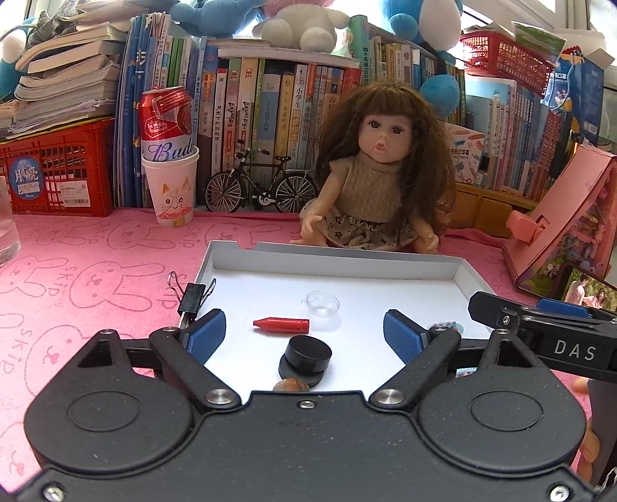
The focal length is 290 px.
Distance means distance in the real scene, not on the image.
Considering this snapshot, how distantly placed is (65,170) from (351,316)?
45.6 centimetres

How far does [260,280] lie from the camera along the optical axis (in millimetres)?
290

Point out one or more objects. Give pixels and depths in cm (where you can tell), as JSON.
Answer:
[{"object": "small clear dish", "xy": [323, 303]}, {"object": "black binder clip", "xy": [192, 297], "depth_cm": 20.5}, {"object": "red can", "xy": [166, 123], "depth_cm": 28.6}, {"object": "black disc", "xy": [307, 357], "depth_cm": 19.3}, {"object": "toy bicycle", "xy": [260, 189], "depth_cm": 43.1}, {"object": "shallow white tray", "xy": [347, 270], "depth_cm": 31.2}]

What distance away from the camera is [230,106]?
0.38m

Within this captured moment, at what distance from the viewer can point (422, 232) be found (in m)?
0.35

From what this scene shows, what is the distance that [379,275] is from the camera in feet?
1.05

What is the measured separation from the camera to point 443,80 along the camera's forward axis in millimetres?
376

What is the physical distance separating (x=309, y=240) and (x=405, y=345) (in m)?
0.23

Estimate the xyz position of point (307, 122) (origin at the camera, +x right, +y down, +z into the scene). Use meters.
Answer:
(0.000, -0.183, 0.412)

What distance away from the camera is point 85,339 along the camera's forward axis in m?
0.18

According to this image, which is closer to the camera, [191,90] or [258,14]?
[191,90]

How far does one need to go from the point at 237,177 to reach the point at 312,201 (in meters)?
0.12

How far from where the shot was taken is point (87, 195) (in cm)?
34.5

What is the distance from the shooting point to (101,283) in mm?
243

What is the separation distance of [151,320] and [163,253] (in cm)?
10.9

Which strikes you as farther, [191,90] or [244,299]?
[191,90]

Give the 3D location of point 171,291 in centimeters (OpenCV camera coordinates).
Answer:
(-13.3, 4.7, 25.8)

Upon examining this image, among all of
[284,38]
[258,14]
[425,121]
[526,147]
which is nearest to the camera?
[425,121]
